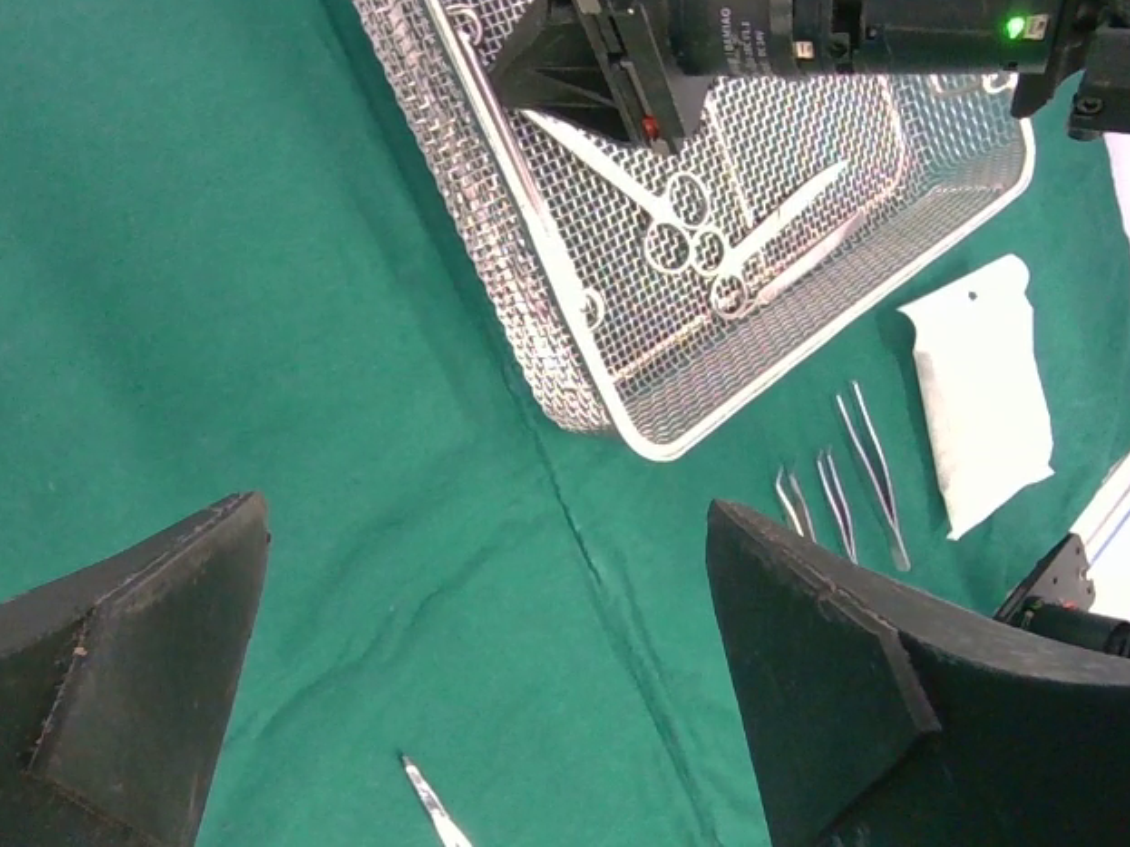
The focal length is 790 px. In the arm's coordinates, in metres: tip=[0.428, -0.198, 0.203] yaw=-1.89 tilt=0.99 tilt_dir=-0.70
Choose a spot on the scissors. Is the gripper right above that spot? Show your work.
Scissors: at (681, 231)
Going straight down, the gripper lands at: (263, 470)
Error right in the picture ≈ 0.210 m
Error up in the picture ≈ 0.119 m
Picture right, in the arm's axes = (cos(yaw), sin(yaw)) = (cos(-1.89), sin(-1.89)) = (-0.314, -0.949)
Picture up, in the arm's axes = (-sin(yaw), cos(yaw)) = (0.949, -0.314)
Move = error right · picture right + error up · picture up = 0.210 · (-0.314, -0.949) + 0.119 · (0.949, -0.314) = (0.047, -0.237) m
Goal = tip + move = (0.428, -0.198) + (0.047, -0.237) = (0.475, -0.435) m
Distance to move = √(0.047² + (-0.237)²) = 0.242 m
Lined up (within 0.02 m)? 0.242 ≥ 0.02, so no
